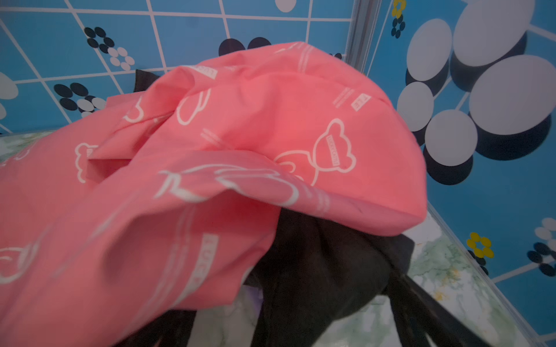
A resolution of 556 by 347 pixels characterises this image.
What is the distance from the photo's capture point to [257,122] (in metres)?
0.109

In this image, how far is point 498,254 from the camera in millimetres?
250

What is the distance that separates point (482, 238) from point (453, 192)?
0.066m

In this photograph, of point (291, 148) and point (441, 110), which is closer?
point (291, 148)

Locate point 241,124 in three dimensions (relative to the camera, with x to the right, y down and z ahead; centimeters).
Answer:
(-2.7, -2.2, 10.4)

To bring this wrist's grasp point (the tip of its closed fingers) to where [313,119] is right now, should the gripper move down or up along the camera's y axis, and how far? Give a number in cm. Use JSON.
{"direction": "up", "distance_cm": 7.8}

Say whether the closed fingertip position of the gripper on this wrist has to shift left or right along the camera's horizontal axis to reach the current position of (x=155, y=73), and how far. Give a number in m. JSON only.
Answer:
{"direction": "left", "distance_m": 0.269}

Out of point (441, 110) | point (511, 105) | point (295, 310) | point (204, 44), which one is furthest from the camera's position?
point (204, 44)

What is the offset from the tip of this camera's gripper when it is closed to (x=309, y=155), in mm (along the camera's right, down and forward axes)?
(11, -57, 14)

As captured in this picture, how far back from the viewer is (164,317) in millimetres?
64

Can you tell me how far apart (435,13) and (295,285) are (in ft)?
1.234

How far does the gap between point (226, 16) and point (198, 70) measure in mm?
312

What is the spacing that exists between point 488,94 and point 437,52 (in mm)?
94

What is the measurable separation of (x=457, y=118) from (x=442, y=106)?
0.029 meters

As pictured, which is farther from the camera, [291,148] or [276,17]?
[276,17]

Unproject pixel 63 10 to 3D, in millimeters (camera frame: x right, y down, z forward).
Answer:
(-352, -227, 299)

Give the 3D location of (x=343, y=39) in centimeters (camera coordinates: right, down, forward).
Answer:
(11.3, -26.8, 42.7)

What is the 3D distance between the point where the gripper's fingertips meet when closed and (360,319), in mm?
150

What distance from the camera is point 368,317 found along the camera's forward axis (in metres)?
0.193

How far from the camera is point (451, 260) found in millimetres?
229

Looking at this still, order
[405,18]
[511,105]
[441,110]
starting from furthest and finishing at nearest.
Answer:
[405,18]
[441,110]
[511,105]

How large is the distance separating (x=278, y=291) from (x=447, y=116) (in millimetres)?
332

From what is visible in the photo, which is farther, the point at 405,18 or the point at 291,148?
the point at 405,18

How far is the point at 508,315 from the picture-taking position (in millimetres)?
197

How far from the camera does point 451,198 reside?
0.300m

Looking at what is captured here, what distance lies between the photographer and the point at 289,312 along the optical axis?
0.075 m

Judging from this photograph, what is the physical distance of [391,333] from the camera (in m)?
0.185
